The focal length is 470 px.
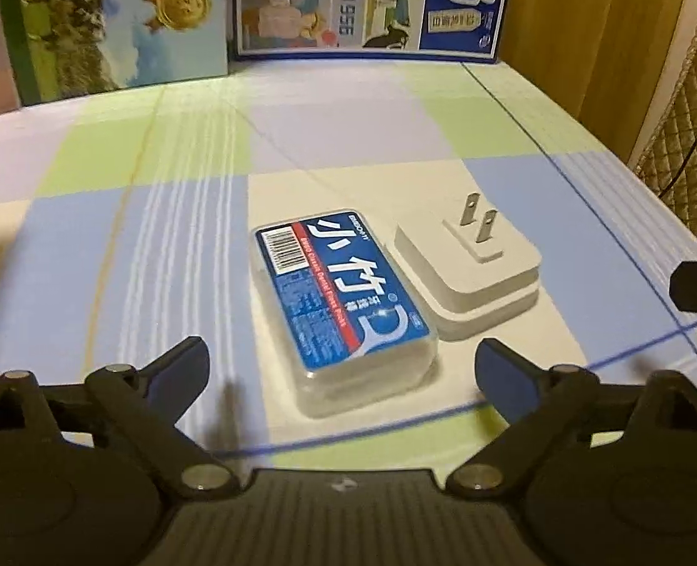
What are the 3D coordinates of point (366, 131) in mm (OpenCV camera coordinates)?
(13, -111, 329)

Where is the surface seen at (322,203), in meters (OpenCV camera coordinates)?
(-0.015, -0.046, 0.266)

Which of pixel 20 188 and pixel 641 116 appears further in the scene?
pixel 641 116

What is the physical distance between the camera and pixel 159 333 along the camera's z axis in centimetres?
19.6

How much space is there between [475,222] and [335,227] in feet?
0.217

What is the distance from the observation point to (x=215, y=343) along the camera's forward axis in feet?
0.644

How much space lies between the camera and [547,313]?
0.221 metres

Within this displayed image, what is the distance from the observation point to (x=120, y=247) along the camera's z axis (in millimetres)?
230

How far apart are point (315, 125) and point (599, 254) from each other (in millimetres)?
218

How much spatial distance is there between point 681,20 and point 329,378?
2.889 feet

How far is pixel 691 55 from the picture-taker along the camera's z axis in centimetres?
53.3

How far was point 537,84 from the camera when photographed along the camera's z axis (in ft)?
2.019

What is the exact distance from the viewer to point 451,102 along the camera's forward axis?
1.229 feet

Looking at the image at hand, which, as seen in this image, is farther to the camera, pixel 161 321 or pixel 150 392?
pixel 161 321

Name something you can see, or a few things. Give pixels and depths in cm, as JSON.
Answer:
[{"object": "white plug adapter", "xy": [468, 271], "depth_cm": 19.8}, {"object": "blue label", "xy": [339, 300], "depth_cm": 17.7}]

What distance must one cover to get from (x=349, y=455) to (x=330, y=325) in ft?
0.165

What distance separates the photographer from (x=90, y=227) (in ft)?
0.780

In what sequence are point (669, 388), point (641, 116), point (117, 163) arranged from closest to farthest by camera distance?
point (669, 388), point (117, 163), point (641, 116)
